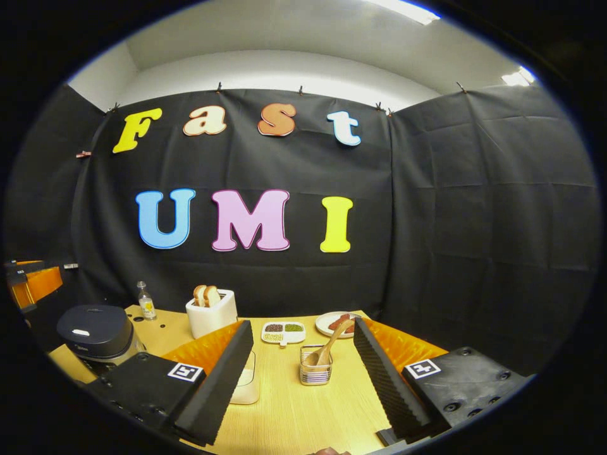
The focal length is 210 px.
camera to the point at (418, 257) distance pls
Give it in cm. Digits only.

97.8

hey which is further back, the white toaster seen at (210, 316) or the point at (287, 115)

point at (287, 115)

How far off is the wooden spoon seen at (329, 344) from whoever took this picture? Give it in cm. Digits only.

44.3

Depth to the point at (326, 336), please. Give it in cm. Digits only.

65.1

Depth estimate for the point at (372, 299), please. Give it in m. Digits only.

1.094

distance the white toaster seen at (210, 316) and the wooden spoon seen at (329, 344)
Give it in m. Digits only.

0.391

